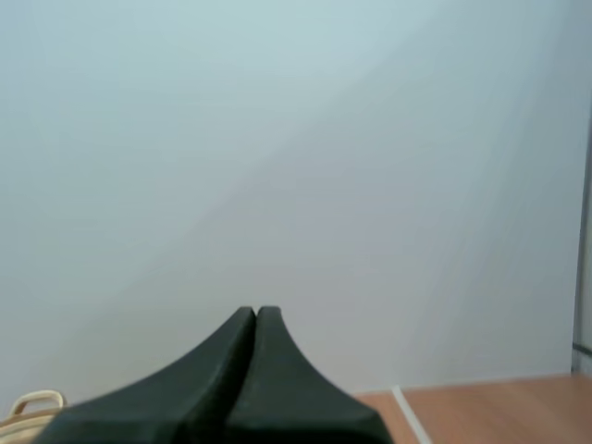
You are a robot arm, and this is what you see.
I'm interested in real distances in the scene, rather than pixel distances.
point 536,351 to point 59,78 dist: 70.6 centimeters
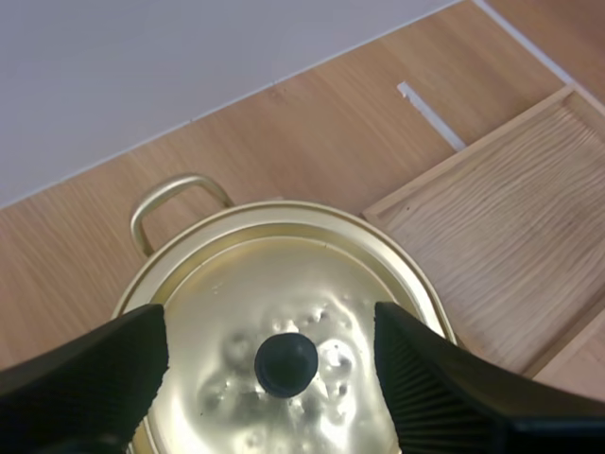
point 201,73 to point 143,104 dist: 4.8 centimeters
